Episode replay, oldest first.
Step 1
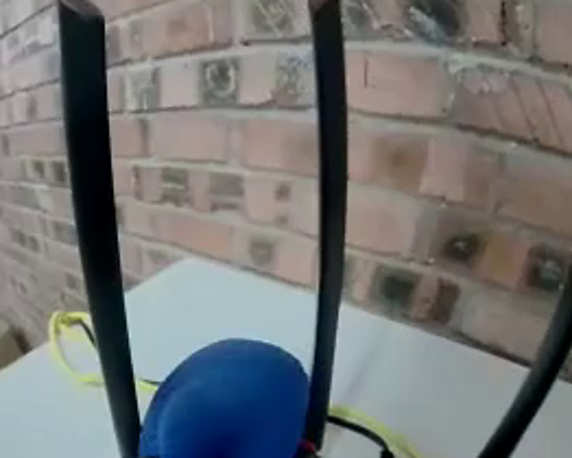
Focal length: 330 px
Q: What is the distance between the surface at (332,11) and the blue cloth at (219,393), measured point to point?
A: 12.9 cm
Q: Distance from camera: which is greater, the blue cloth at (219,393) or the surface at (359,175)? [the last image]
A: the surface at (359,175)
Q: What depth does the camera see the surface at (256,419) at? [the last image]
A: 10.3 cm
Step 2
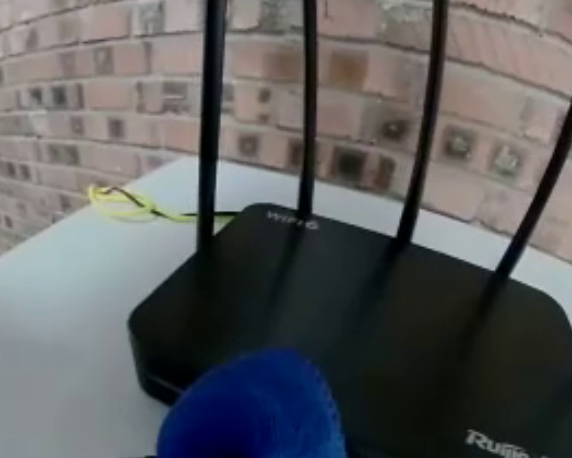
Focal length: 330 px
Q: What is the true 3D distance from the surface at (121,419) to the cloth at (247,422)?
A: 9.2 cm
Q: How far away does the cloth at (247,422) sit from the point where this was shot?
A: 9.3 cm
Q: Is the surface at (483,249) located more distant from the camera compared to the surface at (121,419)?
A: yes
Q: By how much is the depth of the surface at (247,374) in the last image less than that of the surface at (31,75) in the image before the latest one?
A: 36.1 cm
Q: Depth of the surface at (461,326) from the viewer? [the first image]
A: 31.3 cm
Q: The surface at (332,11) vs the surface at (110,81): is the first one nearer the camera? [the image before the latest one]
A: yes
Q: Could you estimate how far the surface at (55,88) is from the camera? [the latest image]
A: 55.4 cm
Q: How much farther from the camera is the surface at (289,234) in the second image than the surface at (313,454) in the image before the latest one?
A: 9.8 cm
